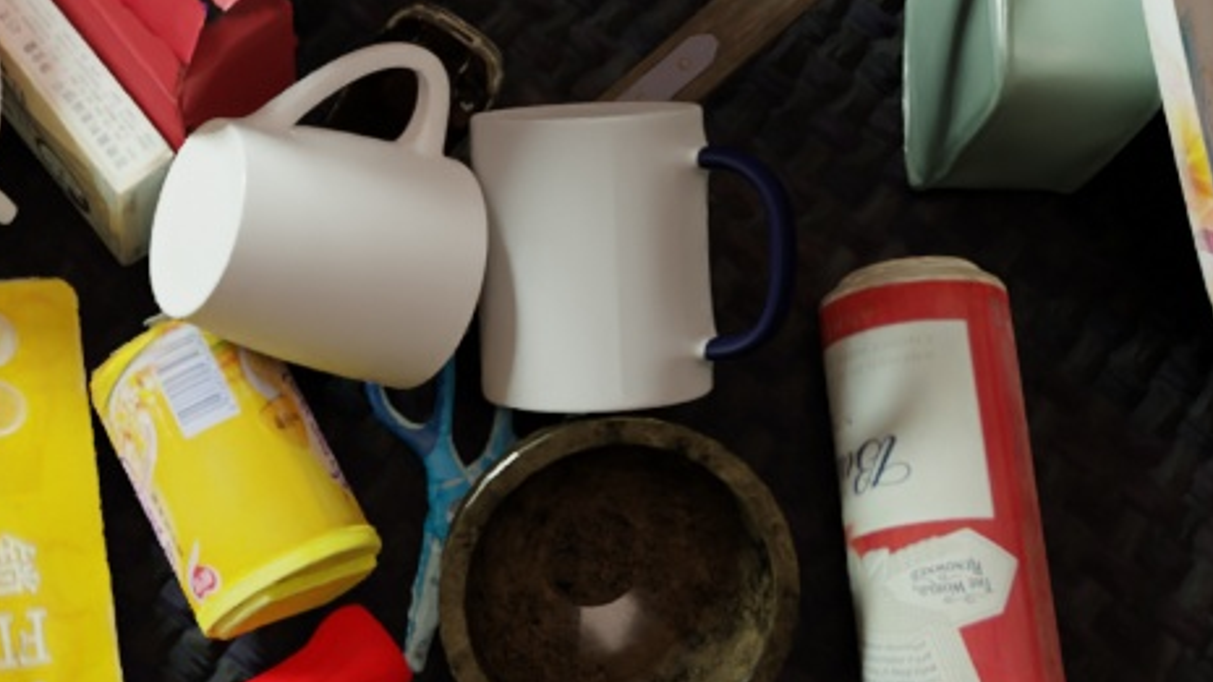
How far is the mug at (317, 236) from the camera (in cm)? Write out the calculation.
Endpoints: (376, 43), (373, 384)
Actual size ≈ 11.4 cm
Apparent size = √((376 - 373)² + (384 - 43)²) = 341 px
Focal length ≈ 2400 px
Distance from the camera = focal length × actual size / apparent size = 2400 × 11.4 / 341 = 80.2 cm
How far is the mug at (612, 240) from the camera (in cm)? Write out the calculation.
Endpoints: (488, 258), (792, 258)
Actual size ≈ 10.3 cm
Apparent size = 792 - 488 = 304 px
Distance from the camera = focal length × actual size / apparent size = 2400 × 10.3 / 304 = 81.3 cm
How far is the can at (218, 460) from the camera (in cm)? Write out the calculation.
Endpoints: (162, 318), (306, 612)
Actual size ≈ 11.3 cm
Apparent size = √((306 - 162)² + (612 - 318)²) = 327 px
Distance from the camera = focal length × actual size / apparent size = 2400 × 11.3 / 327 = 82.9 cm
